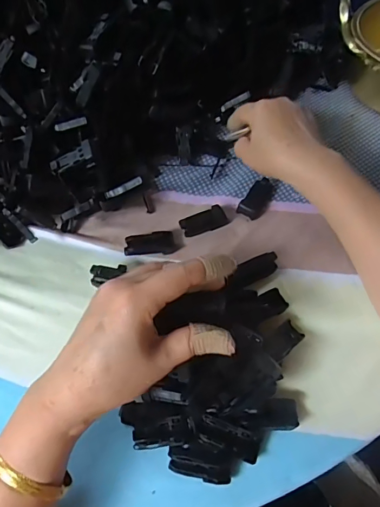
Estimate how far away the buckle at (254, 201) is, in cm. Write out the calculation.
Edge pixels: (271, 182), (245, 216)
True size ≈ 4.4 cm
Size in pixels = √((271 - 245)² + (216 - 182)²) = 43 px
Focal length ≈ 410 px
Distance = focal length × true size / size in pixels = 410 × 4.4 / 43 = 42.0 cm
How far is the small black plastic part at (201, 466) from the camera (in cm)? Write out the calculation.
Edge pixels: (168, 454), (231, 470)
True size ≈ 4.7 cm
Size in pixels = √((231 - 168)² + (470 - 454)²) = 65 px
Distance = focal length × true size / size in pixels = 410 × 4.7 / 65 = 29.6 cm
